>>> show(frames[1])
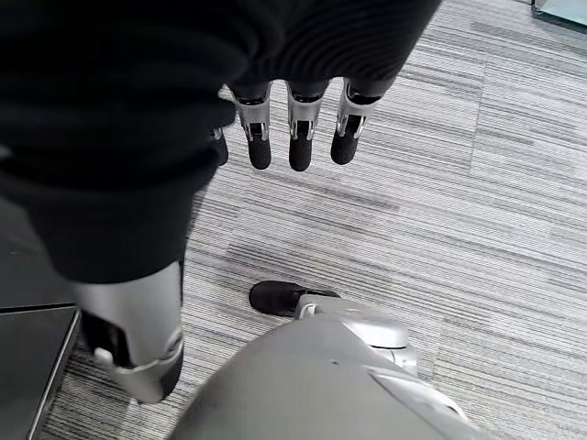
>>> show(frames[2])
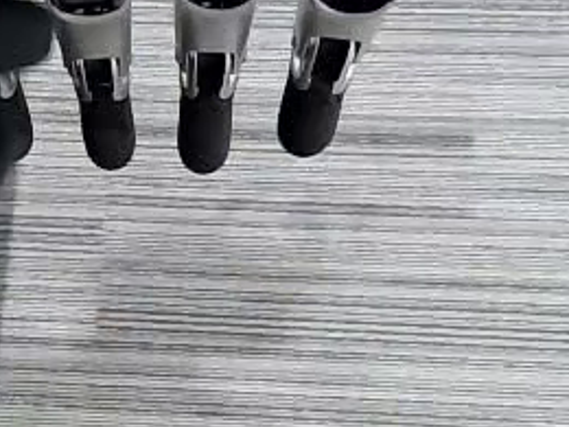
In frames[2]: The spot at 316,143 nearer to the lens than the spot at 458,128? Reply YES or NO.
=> YES
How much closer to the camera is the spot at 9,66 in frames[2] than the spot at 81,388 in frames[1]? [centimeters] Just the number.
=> 47.3
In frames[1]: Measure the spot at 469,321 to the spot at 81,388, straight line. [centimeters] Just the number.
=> 75.8
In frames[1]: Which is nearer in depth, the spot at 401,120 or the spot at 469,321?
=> spot at 469,321
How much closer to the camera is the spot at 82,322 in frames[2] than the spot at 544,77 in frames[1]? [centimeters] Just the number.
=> 10.4
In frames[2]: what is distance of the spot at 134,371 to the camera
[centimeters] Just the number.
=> 56.5
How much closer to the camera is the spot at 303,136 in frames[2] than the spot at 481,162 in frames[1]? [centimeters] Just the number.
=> 44.6
